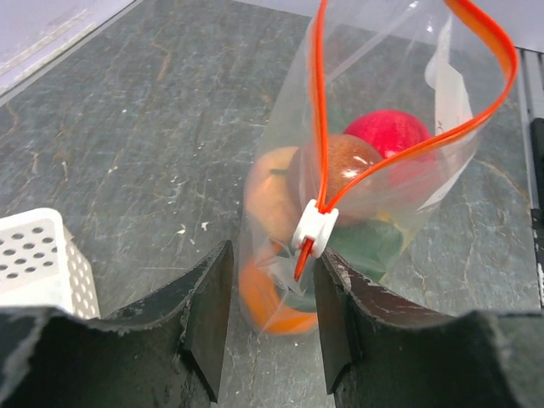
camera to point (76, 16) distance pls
roughly 0.576 metres
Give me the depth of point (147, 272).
roughly 0.327 metres
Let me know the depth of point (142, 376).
roughly 0.054 metres
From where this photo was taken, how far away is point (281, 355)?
roughly 0.289 metres
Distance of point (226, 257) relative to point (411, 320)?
roughly 0.076 metres
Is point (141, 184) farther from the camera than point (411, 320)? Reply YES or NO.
YES
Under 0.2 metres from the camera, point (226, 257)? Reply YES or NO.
YES
